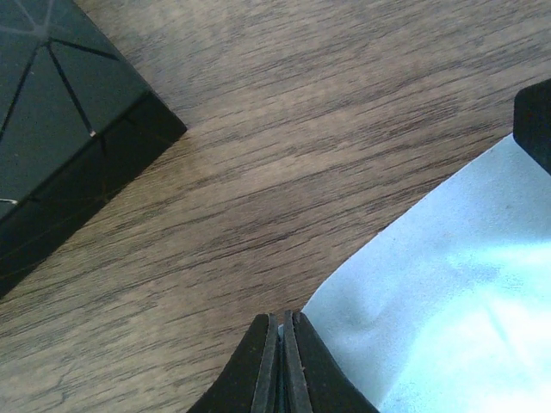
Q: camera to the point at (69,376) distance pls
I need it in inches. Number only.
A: 3.9
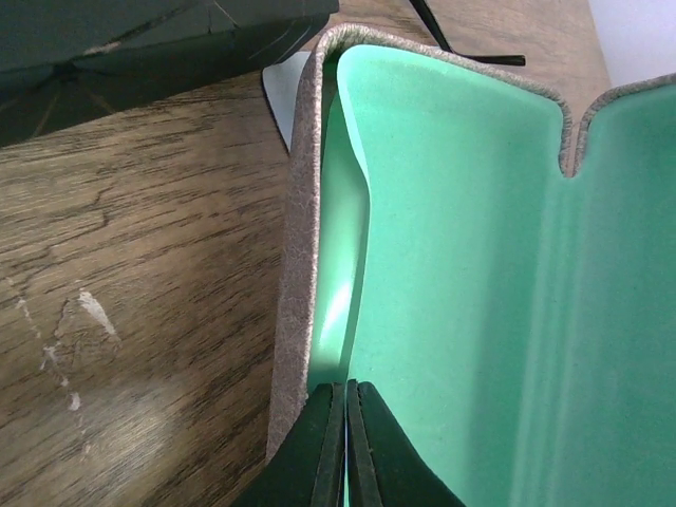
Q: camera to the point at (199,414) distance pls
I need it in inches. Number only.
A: 3.8
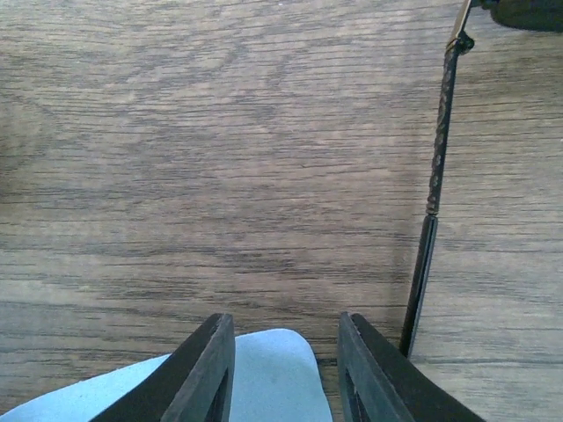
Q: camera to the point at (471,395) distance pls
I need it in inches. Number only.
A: 3.7
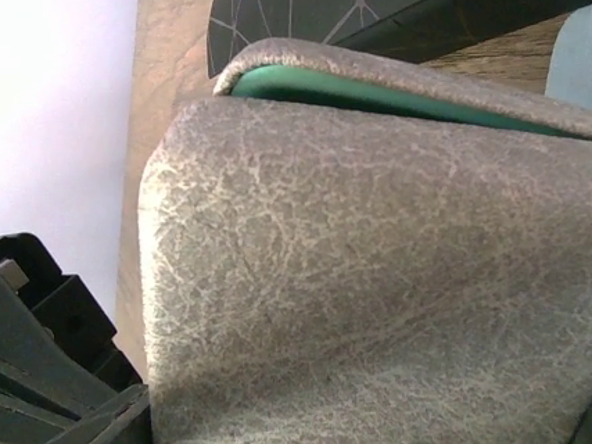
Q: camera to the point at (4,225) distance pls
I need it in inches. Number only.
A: 25.7
